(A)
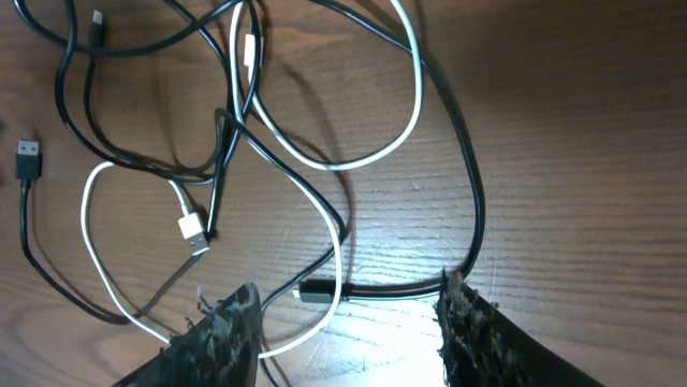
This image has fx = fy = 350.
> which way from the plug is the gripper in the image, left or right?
Right.
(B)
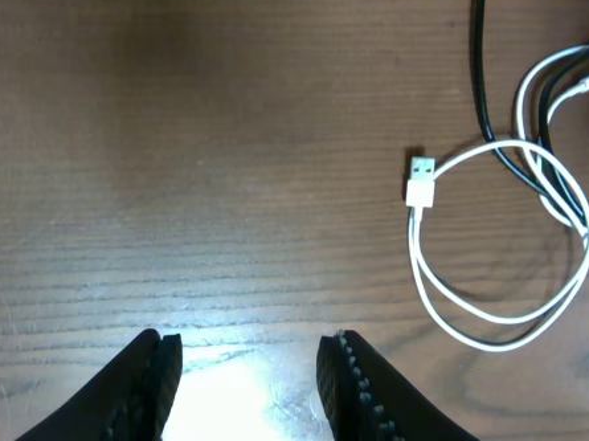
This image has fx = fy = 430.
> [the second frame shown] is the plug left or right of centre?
Right.
